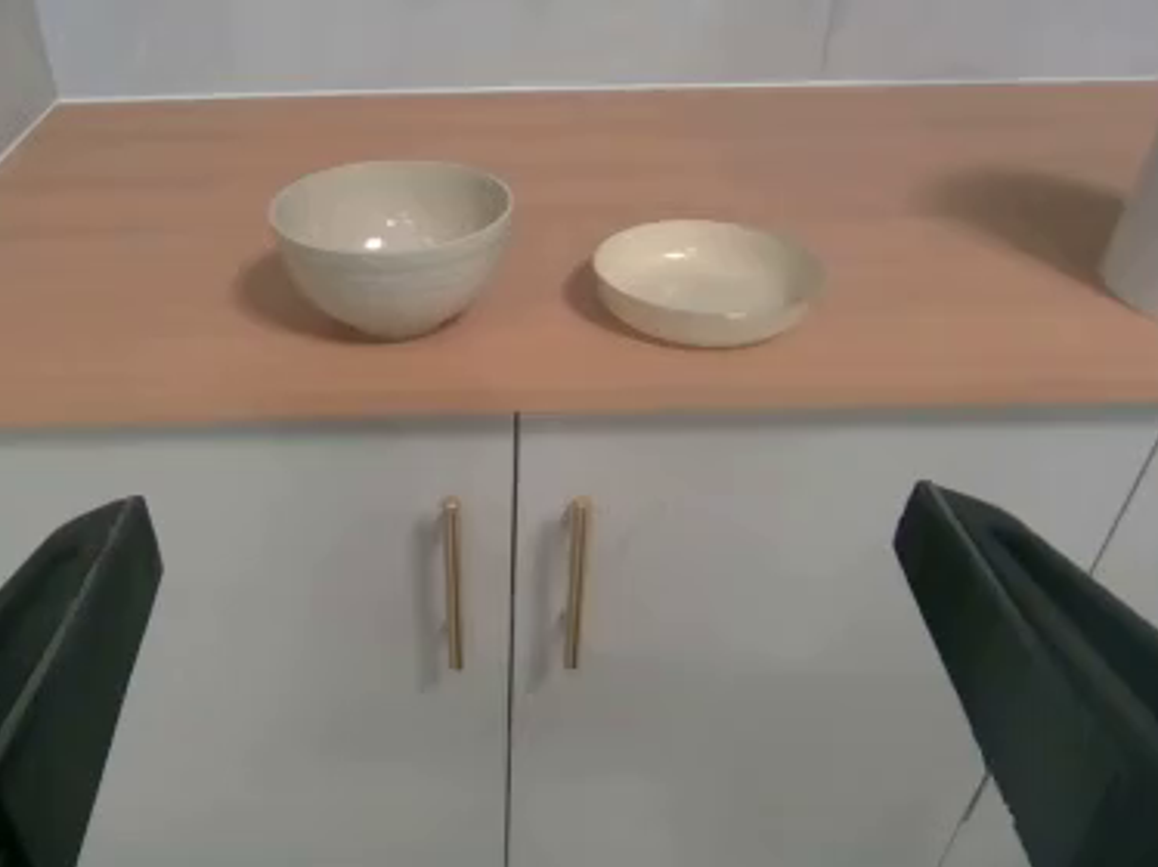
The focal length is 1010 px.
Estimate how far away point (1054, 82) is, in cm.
99.5
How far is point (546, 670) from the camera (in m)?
0.72
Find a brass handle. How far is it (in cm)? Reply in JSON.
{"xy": [580, 506], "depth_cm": 60.9}
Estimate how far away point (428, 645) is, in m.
0.70
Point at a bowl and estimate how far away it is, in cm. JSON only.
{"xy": [422, 267], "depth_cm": 53.2}
